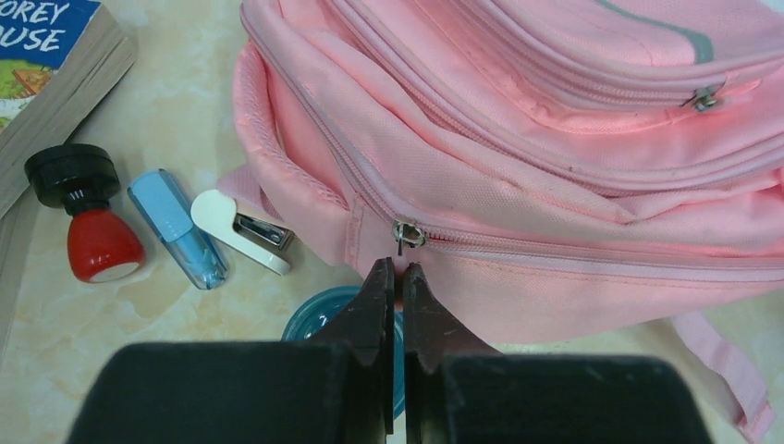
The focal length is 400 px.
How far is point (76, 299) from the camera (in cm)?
23.8
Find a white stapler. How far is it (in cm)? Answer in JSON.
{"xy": [254, 236], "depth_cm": 23.5}
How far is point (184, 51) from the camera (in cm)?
28.6
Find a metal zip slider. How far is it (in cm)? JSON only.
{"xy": [410, 235], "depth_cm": 13.1}
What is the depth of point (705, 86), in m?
0.154
